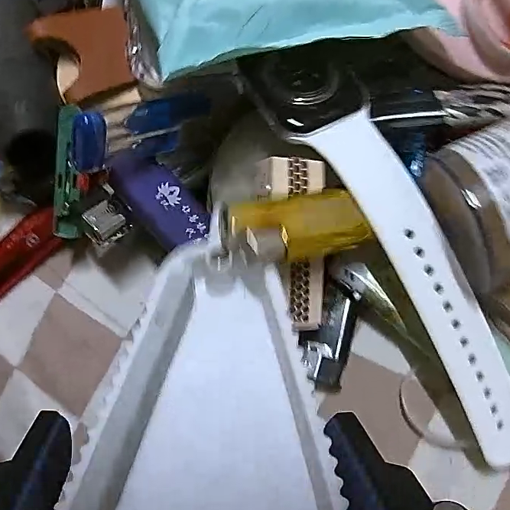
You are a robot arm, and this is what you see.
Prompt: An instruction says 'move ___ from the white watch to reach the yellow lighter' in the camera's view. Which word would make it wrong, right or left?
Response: right

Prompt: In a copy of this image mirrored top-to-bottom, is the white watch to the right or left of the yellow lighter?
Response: right

